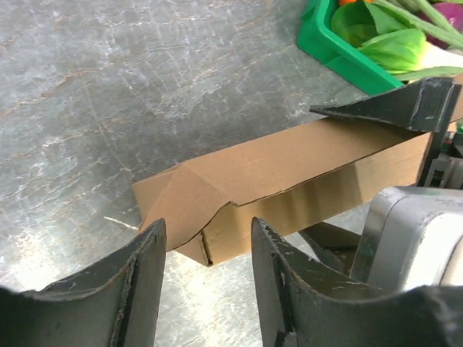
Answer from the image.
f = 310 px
toward the green tray near [316, 40], the camera-relative depth direction for the cardboard near [295, 177]: farther
Horizontal centring requires the green tray near [316, 40] to move toward the left.
As seen in the photo, from the cardboard near [295, 177] the gripper is off to the left.
Vertical direction in the photo, the green tray near [316, 40] to the cardboard near [295, 177]: down.
